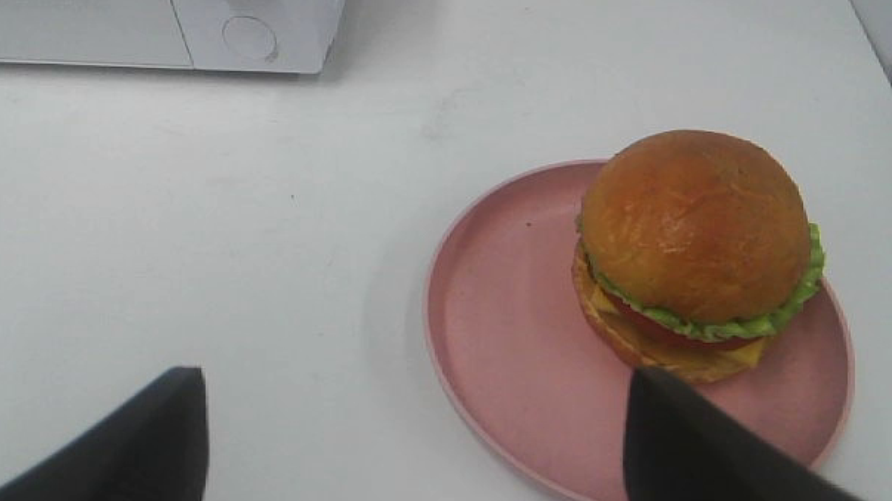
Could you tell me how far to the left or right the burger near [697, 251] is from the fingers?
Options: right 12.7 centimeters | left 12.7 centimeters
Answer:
right 12.7 centimeters
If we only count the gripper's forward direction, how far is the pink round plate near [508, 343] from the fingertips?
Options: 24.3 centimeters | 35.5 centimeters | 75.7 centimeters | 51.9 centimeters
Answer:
24.3 centimeters
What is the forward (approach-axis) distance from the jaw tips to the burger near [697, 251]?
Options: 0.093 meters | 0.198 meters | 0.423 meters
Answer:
0.198 meters
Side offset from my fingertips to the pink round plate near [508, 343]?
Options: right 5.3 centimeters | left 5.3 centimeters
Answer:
right 5.3 centimeters
